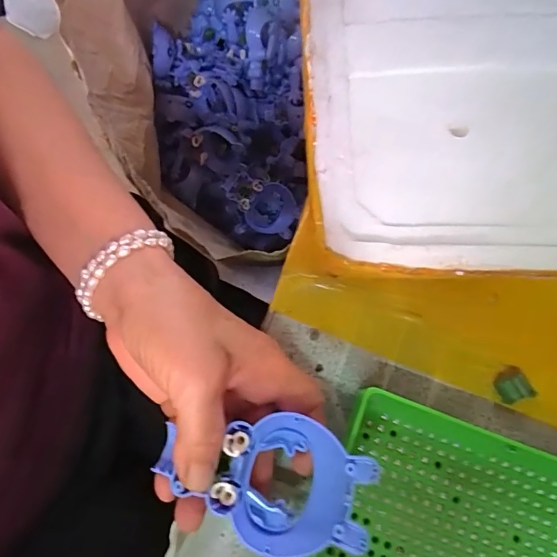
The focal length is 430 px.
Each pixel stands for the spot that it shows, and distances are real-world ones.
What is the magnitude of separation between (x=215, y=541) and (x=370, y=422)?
4.38 inches

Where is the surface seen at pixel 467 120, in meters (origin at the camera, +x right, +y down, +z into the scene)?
(0.115, -0.096, 0.265)

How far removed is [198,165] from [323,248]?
0.358m

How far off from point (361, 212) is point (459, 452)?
14.6 cm

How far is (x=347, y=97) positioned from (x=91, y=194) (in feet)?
0.536

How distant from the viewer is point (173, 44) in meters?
0.526

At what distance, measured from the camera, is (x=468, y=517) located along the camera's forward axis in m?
0.237

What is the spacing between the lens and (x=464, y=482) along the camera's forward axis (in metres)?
0.241

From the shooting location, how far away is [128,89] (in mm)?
441

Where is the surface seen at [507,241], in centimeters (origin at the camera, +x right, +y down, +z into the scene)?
(12.7, -2.1, 24.3)

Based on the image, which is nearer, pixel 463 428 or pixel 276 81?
pixel 463 428

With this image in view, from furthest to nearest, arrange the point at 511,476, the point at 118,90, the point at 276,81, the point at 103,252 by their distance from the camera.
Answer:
1. the point at 276,81
2. the point at 118,90
3. the point at 511,476
4. the point at 103,252

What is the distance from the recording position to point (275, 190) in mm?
526

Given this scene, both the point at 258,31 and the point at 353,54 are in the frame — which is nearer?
the point at 353,54

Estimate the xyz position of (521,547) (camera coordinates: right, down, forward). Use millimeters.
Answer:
(130, 144, 234)

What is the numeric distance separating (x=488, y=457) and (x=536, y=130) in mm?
195

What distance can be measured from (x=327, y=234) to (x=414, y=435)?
0.406 ft

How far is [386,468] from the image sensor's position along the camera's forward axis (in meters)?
0.243

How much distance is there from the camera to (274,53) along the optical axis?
53.8cm

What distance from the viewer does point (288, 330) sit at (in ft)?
0.875

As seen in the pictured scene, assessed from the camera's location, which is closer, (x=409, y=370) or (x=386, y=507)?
(x=386, y=507)

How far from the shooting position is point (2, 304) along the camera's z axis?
0.756 feet

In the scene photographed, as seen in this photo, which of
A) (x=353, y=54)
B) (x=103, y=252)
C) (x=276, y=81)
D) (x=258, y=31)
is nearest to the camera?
(x=103, y=252)
